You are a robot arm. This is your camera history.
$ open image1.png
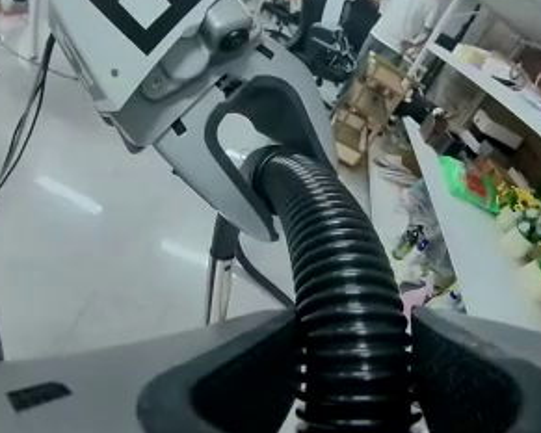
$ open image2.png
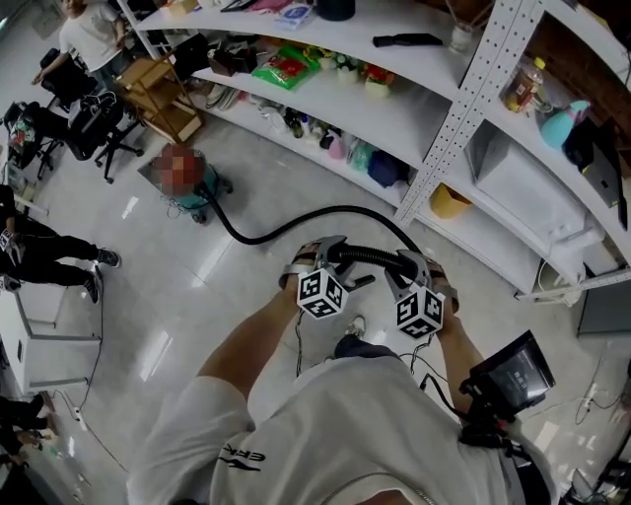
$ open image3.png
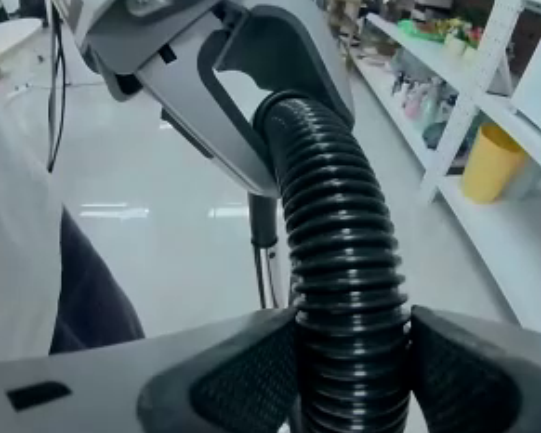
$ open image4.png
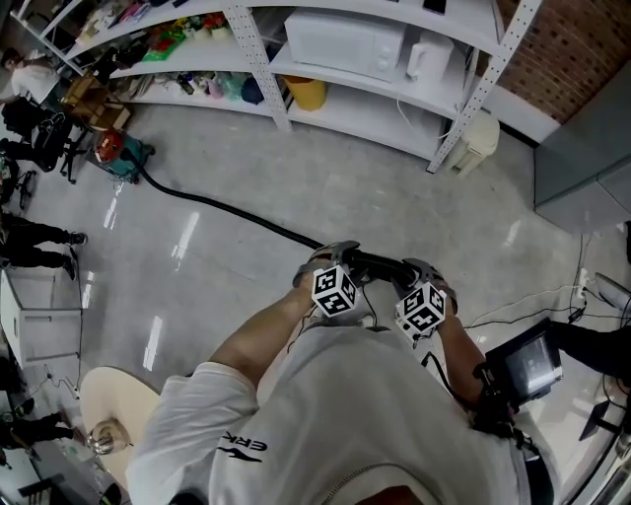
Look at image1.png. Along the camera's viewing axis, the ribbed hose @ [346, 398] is 0.1 metres out.
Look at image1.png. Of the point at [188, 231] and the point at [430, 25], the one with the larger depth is the point at [430, 25].
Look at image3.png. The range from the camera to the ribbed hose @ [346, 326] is 0.1 metres.
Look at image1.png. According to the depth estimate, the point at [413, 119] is 1.5 metres from the camera.
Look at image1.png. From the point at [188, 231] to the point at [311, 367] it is 1.2 metres.
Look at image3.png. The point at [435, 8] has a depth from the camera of 1.5 metres.
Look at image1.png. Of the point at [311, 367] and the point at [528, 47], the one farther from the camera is the point at [528, 47].
